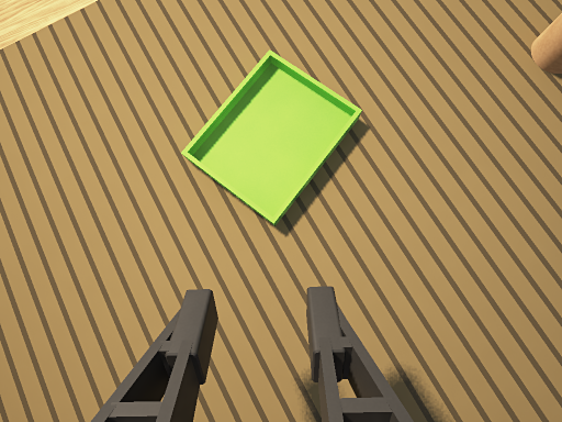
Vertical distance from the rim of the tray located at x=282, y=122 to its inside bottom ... 0.3 inches
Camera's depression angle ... 78°
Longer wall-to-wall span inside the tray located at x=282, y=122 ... 3.2 inches
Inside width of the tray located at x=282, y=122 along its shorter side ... 2.6 inches
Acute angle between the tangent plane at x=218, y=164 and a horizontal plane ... 0°
